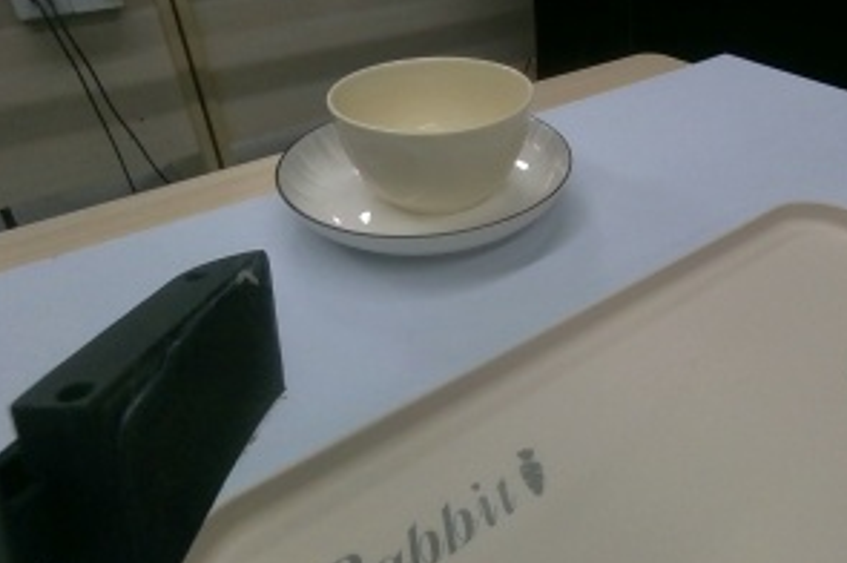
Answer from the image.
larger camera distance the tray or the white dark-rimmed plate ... the white dark-rimmed plate
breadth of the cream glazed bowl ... 100 mm
